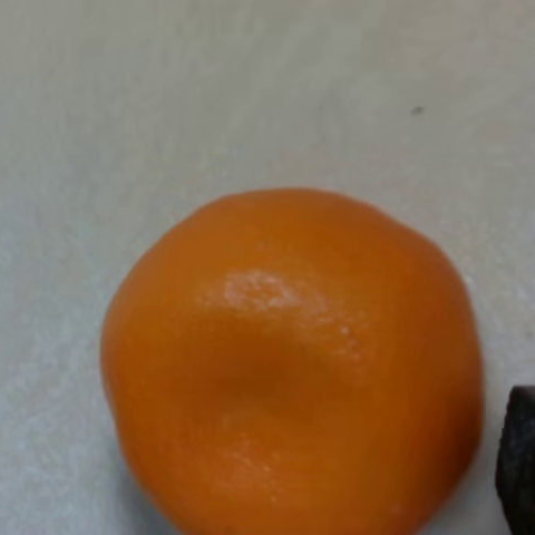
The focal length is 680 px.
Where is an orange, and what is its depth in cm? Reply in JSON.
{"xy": [291, 359], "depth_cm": 11.2}
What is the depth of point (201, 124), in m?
0.166
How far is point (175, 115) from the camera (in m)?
0.167
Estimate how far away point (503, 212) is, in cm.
15.9
